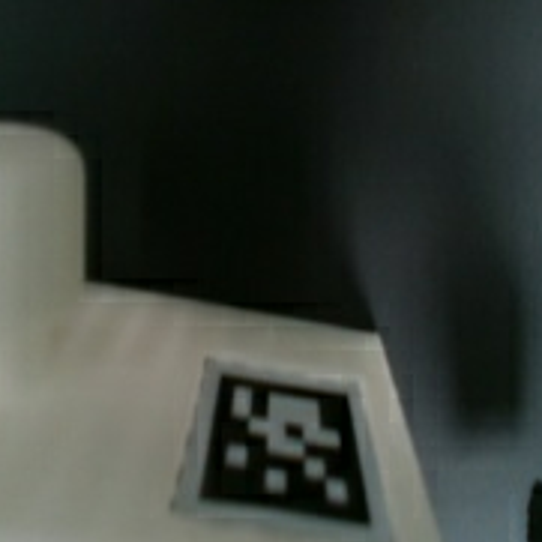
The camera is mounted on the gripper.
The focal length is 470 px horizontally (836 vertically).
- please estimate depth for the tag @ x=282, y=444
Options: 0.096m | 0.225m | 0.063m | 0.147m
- 0.063m
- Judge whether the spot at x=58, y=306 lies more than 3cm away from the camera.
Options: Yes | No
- Yes
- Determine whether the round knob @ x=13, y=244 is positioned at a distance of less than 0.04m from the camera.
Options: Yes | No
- No
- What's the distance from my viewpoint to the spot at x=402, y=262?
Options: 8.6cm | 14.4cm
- 8.6cm
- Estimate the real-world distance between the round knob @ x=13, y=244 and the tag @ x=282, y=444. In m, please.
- 0.036m
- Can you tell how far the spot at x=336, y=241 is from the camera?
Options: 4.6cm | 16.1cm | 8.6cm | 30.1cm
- 8.6cm
